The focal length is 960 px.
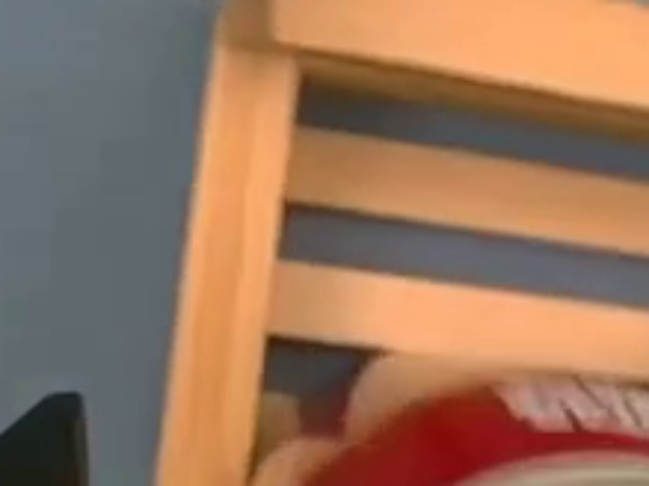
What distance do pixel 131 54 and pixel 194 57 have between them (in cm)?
1.2

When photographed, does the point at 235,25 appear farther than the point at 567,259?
No

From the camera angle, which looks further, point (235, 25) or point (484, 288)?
point (484, 288)

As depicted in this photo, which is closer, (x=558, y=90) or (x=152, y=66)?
(x=558, y=90)

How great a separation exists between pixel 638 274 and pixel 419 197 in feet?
0.164

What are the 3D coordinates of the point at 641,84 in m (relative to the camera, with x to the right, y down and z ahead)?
(0.060, -0.030, 0.177)

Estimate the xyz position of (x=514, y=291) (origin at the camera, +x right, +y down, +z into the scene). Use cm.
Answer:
(4.0, 1.0, 19.7)

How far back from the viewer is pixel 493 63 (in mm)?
176

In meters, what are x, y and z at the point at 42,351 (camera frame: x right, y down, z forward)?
(-0.054, 0.021, 0.193)

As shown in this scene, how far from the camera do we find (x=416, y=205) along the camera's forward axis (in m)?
0.196

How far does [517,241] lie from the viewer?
198 millimetres

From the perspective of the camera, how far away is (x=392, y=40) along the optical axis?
175mm

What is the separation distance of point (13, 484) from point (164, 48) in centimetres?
12.9

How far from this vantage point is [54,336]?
0.633 ft

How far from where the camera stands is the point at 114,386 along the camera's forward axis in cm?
19.3

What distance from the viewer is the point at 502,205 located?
197 mm

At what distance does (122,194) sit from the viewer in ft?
0.643

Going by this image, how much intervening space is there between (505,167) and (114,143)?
3.06 inches

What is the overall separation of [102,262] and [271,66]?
0.051 metres

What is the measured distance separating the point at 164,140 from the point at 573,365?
94 mm

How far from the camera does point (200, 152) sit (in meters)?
0.182
